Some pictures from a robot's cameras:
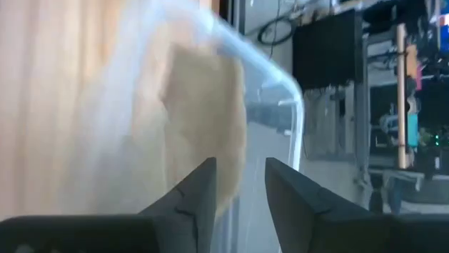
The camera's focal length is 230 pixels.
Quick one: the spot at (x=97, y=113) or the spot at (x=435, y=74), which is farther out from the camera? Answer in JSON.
{"result": "spot at (x=435, y=74)"}

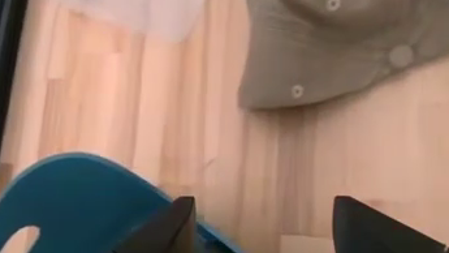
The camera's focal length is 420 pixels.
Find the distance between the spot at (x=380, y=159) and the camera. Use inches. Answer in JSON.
{"result_in": 11.1}

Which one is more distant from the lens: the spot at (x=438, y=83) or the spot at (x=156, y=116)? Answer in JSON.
{"result": "spot at (x=156, y=116)"}

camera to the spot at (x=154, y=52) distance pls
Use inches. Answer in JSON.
{"result_in": 14.0}

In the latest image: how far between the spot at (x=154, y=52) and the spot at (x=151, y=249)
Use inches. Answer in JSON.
{"result_in": 11.6}

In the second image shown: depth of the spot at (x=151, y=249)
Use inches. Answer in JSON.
{"result_in": 2.9}

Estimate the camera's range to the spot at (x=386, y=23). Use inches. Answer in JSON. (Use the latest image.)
{"result_in": 10.5}

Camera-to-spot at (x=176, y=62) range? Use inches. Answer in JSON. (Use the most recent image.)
{"result_in": 13.6}

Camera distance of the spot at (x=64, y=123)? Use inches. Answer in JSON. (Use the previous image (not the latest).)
{"result_in": 8.3}

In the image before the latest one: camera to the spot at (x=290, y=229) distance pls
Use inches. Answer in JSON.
{"result_in": 3.1}

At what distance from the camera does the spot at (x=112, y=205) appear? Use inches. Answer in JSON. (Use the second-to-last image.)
{"result_in": 9.5}

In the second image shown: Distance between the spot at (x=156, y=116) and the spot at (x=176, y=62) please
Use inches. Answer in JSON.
{"result_in": 1.9}

